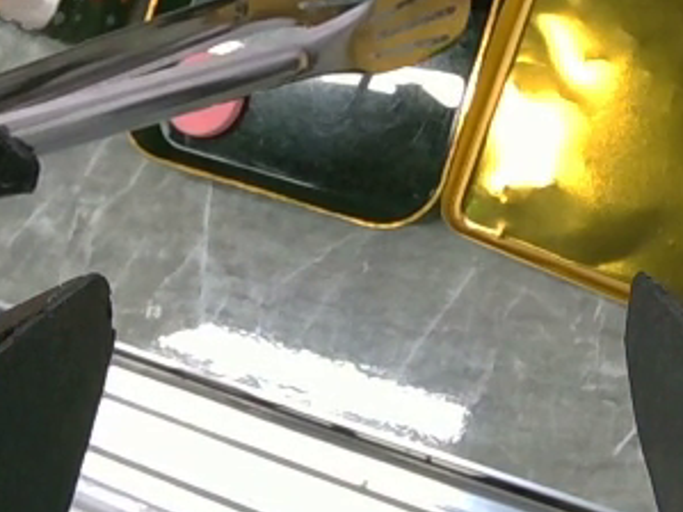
How far into the scene is point (x=531, y=389), counting from the camera, in mm?
about 408 mm
How far into the scene is point (x=156, y=369), counting from the camera, in mm?
about 482 mm
How far into the scene is point (x=83, y=483), counting from the camera, in mm?
about 494 mm
How far into the scene is point (x=307, y=273), counting from the camera, in mm?
about 452 mm
How far into the scene is point (x=627, y=108), counting from the camera, in mm?
about 393 mm
How far into the scene is point (x=101, y=378), counting from the camera, in mm?
about 150 mm
